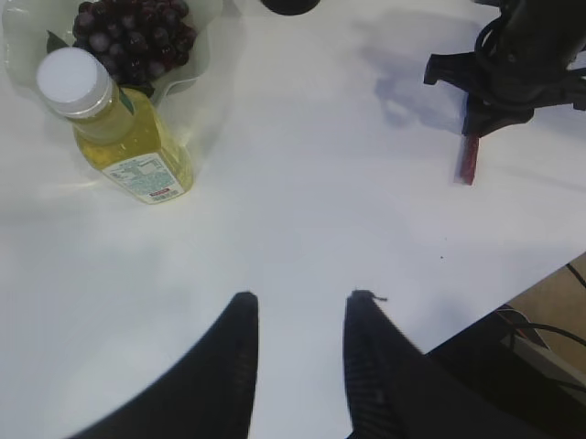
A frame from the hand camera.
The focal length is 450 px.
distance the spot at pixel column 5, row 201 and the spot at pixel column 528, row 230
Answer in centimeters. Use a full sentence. The spot at pixel column 5, row 201 and the spot at pixel column 528, row 230 are 53.5cm apart.
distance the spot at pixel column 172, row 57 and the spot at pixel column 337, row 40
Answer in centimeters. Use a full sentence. The spot at pixel column 172, row 57 and the spot at pixel column 337, row 40 are 18.2cm apart.
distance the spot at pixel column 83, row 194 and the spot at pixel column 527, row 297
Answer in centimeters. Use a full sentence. The spot at pixel column 83, row 194 and the spot at pixel column 527, row 297 are 110.5cm apart.
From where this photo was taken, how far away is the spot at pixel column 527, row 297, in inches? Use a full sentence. From the lens, the spot at pixel column 527, row 297 is about 46.0in away.
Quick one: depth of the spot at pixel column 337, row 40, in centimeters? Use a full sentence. From the lens, the spot at pixel column 337, row 40 is about 51.0cm away.
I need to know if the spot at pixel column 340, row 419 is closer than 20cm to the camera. No.
